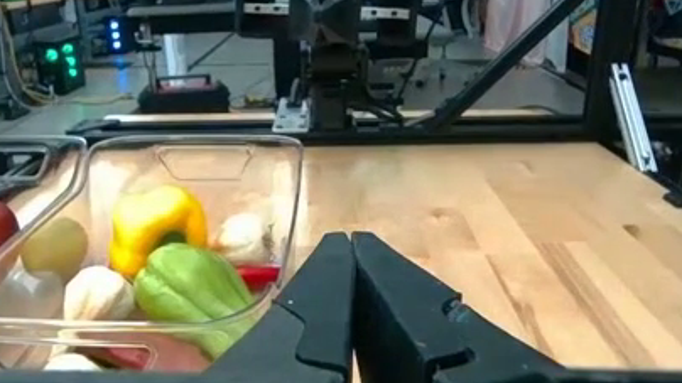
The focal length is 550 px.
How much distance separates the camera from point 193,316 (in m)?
0.32

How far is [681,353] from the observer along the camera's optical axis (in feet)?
1.20

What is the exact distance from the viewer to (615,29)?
0.75 m

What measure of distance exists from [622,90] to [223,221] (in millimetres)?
577

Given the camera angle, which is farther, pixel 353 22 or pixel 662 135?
pixel 662 135

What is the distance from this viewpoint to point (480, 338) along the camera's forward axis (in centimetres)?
6.7

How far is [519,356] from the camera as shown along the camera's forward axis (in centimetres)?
6.3

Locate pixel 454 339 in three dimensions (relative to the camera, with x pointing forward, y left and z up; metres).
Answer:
(0.067, -0.013, -0.018)

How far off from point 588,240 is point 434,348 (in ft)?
1.63

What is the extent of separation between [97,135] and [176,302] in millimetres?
538

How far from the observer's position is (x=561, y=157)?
0.74 metres

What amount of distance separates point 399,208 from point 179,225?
25.4 centimetres

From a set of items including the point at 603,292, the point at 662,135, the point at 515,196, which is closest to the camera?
the point at 603,292

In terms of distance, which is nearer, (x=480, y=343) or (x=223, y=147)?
(x=480, y=343)

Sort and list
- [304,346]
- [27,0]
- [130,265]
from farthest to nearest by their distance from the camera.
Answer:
[27,0]
[130,265]
[304,346]

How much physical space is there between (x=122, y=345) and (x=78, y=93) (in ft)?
15.82

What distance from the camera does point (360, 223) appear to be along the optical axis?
54.1 cm

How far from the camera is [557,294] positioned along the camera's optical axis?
426mm

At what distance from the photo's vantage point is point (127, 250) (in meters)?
0.38

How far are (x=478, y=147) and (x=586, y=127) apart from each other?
165 mm

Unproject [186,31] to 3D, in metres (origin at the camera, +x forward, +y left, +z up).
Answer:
(1.402, 0.409, 0.423)

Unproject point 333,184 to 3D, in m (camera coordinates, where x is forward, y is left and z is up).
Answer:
(0.641, 0.010, 0.008)

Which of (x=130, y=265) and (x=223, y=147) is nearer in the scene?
(x=130, y=265)
